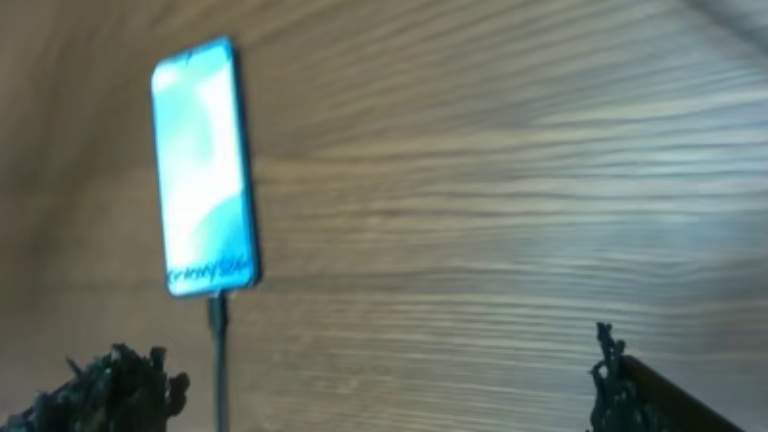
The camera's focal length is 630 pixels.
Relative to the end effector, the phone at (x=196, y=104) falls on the left.
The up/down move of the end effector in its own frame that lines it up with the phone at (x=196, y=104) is 2.7 inches down.
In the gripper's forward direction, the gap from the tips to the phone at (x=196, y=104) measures 12.3 inches.
